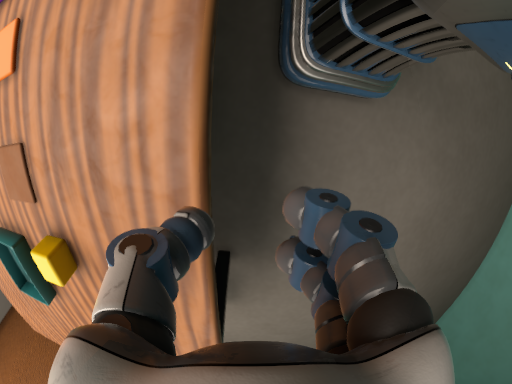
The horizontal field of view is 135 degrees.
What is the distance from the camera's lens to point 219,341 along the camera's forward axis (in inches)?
13.64

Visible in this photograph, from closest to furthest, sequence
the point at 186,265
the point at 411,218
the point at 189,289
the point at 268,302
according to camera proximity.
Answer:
the point at 186,265 → the point at 189,289 → the point at 411,218 → the point at 268,302

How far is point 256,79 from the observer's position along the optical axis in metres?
0.789

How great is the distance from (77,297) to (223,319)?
0.592 meters

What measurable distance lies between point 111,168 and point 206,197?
0.347 ft

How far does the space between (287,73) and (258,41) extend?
212mm

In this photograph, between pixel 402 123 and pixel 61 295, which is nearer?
pixel 61 295

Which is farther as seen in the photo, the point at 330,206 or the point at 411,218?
the point at 411,218

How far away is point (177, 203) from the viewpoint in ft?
0.679

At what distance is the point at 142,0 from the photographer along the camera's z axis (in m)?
0.121

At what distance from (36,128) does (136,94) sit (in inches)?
6.32

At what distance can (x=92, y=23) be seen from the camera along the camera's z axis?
0.122 metres

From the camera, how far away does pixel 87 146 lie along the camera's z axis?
0.579 feet

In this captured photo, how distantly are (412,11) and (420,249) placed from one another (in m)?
1.572

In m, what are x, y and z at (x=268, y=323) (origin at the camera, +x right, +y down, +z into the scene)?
(0.098, 1.028, 1.490)

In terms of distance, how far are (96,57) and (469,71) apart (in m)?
1.639

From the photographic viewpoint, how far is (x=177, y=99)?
0.165 m

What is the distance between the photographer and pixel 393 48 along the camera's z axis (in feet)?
1.178

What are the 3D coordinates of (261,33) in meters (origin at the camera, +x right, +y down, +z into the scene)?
(0.022, -0.627, 0.705)

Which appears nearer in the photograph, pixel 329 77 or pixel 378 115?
pixel 329 77

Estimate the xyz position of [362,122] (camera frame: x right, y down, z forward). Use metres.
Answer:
(0.479, -0.313, 0.867)

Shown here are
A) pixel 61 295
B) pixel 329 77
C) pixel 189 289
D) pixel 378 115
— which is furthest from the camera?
pixel 378 115

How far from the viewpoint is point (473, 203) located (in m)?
1.093
